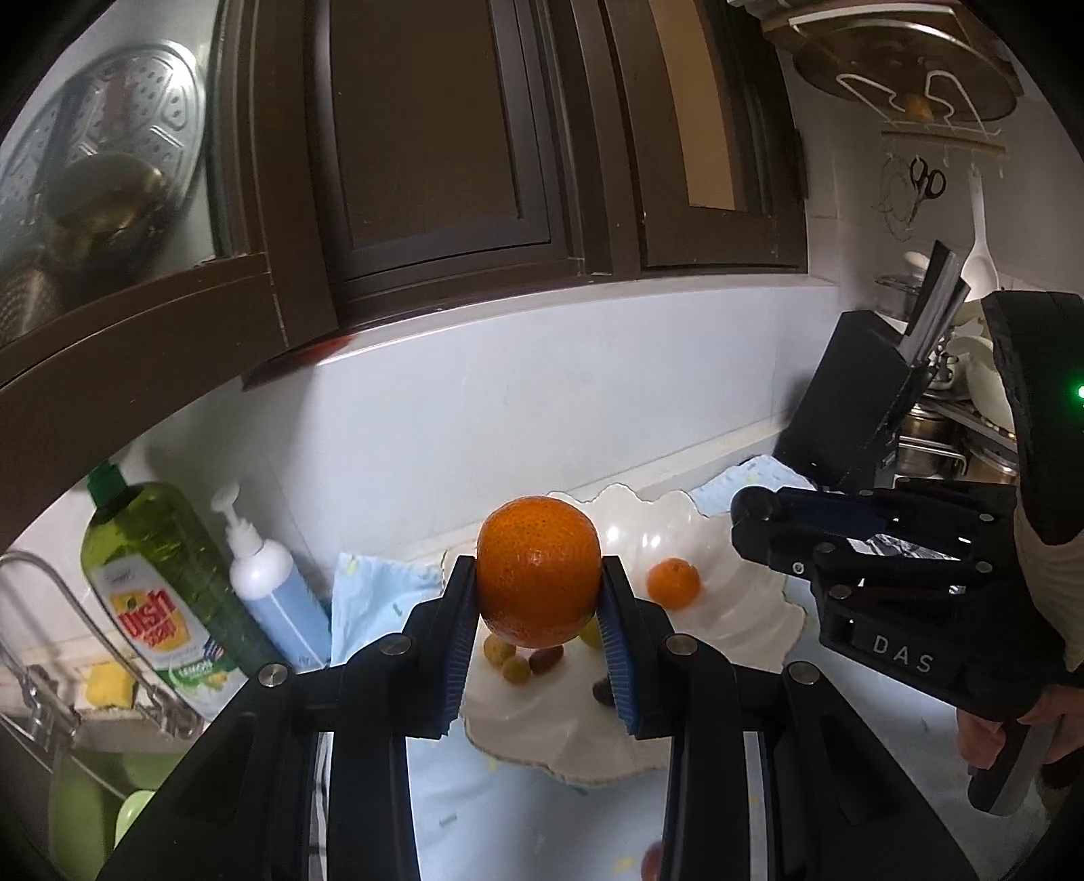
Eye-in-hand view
Sliding the small orange at pixel column 540, row 555 over to the white scalloped bowl at pixel column 547, row 723 would move it in the image in this vertical direction: down.
Relative to the white scalloped bowl at pixel column 547, row 723, the small orange at pixel column 540, row 555 in camera depth is closer.
